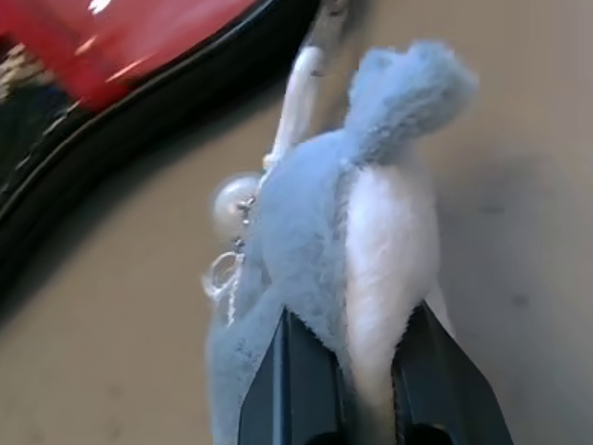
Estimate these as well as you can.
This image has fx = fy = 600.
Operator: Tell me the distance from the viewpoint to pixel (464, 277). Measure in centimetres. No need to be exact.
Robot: I'd say 19 centimetres.
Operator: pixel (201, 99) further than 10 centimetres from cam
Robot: Yes
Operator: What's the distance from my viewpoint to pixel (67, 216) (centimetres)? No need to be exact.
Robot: The camera is 24 centimetres from pixel (67, 216).
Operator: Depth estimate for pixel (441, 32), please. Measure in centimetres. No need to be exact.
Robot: It's 21 centimetres away.
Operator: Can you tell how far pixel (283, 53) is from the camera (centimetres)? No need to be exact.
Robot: 23 centimetres, roughly.
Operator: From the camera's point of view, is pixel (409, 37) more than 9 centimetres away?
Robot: Yes
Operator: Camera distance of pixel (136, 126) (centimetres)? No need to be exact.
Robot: 23 centimetres, roughly.
